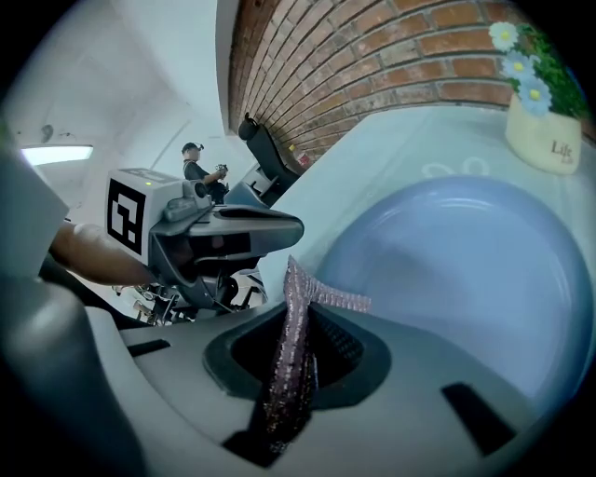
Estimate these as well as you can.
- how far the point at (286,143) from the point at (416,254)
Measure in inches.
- 51.3 inches
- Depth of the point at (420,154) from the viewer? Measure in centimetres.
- 16.7 centimetres
